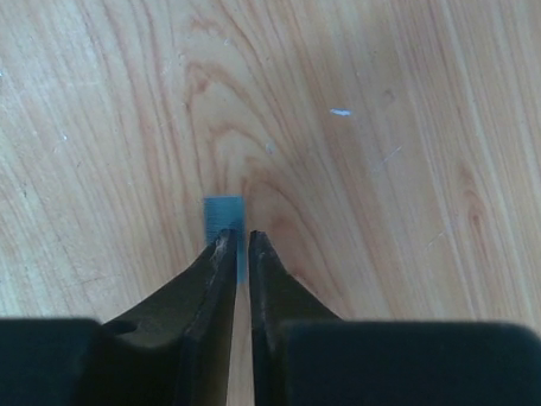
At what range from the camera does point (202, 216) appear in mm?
151

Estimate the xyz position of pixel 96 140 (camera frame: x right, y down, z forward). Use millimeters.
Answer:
(-53, -19, 140)

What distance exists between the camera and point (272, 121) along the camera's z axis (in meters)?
0.15

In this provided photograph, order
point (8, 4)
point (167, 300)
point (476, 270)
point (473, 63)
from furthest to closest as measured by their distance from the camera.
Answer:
point (476, 270)
point (473, 63)
point (8, 4)
point (167, 300)

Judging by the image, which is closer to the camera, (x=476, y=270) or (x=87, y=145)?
(x=87, y=145)

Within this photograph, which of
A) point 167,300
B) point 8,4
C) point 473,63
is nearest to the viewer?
point 167,300

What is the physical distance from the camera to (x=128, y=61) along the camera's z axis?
135 mm

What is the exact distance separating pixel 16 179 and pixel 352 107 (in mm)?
108

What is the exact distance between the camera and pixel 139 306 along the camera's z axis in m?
0.09

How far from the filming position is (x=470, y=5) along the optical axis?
0.480 feet

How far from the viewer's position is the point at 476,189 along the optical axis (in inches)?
6.46

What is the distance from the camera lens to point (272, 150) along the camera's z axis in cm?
14.9

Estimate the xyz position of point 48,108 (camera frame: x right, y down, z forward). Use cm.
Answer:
(-6.7, -2.8, 13.5)

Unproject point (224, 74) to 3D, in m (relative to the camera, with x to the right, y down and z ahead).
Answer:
(-0.014, -0.040, 0.140)

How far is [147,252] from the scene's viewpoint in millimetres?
152

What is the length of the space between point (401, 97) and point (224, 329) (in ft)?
0.31

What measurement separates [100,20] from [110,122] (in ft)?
0.10

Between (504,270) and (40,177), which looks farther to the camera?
(504,270)

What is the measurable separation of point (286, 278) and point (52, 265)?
0.09 metres

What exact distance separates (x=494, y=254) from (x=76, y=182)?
0.15 metres

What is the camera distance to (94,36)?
0.13 metres

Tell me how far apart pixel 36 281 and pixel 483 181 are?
0.15 m
